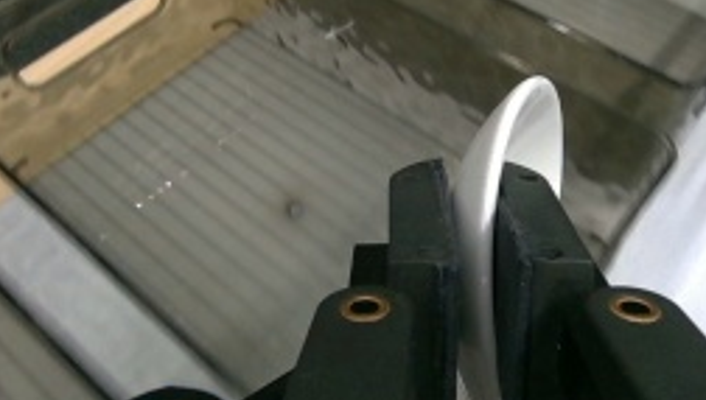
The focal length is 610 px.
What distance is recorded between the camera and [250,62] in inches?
13.39

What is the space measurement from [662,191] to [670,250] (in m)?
0.03

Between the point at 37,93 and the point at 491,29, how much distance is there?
0.21 m

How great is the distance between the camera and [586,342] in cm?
6.7

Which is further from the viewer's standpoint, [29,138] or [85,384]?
[29,138]

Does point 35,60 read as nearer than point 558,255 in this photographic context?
No

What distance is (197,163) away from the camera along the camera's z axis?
305 millimetres

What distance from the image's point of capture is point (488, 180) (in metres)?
0.10

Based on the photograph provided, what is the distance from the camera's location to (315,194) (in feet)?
0.95

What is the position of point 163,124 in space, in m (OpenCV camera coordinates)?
(-0.096, -0.039, 0.321)

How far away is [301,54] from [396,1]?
101 mm

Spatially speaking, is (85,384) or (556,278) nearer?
(556,278)

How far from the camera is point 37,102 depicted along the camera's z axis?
0.978 feet

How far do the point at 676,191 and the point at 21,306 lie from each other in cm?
29.8

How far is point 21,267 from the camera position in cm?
28.0

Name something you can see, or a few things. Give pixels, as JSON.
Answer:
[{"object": "spoon", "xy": [516, 138]}]

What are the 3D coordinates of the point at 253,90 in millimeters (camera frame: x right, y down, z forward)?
(-52, -59, 329)

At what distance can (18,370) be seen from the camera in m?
0.26
